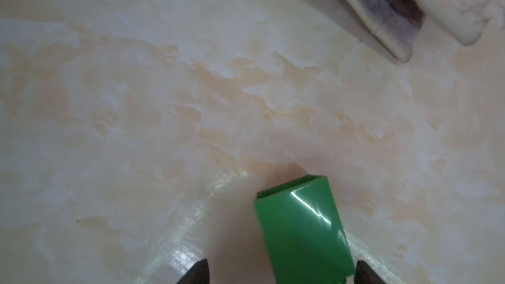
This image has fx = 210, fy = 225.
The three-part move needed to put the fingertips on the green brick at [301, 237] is 0.3 in to the right, 0.8 in up and 0.1 in back.
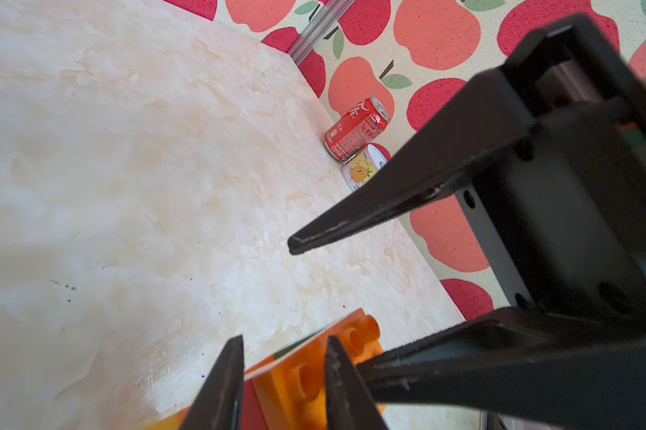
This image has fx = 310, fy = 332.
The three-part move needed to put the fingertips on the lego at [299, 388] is 0.2 in to the right, 0.1 in down and 0.4 in back.
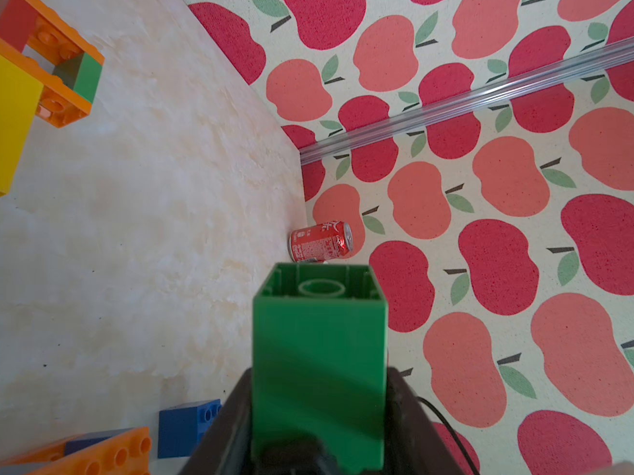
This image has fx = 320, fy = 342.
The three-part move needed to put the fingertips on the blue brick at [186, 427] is 4.2 in to the left, 7.2 in down and 3.6 in forward.
